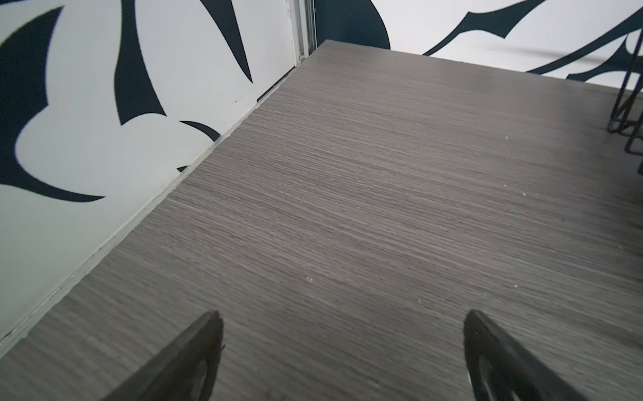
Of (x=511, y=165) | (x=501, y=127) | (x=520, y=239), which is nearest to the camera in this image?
(x=520, y=239)

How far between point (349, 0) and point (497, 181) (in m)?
0.357

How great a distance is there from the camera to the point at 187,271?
0.183 meters

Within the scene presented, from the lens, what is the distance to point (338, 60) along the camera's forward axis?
0.369 metres

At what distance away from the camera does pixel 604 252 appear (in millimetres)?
166

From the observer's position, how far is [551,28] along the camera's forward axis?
0.991ft

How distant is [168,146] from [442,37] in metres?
0.411

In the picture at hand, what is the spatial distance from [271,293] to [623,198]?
29.5 centimetres

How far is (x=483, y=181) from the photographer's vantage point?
0.213m

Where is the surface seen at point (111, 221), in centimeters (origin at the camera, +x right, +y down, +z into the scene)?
(-20.5, 1.8, 26.4)

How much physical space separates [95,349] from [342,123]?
0.251m

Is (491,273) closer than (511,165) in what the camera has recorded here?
Yes

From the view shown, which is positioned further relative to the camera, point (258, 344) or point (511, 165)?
point (511, 165)

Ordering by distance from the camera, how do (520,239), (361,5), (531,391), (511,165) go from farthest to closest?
(361,5) → (511,165) → (520,239) → (531,391)

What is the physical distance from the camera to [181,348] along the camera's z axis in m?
0.080

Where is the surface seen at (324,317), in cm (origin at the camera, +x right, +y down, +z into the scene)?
(0.3, 6.6, 15.7)

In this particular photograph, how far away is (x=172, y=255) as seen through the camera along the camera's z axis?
192mm

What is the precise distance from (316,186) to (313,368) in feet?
0.414

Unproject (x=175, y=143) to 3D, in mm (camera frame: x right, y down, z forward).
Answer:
(-166, -62, 298)

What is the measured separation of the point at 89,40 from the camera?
202 mm

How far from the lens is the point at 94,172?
0.237m

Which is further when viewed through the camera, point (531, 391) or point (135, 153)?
point (135, 153)

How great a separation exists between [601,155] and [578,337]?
192mm
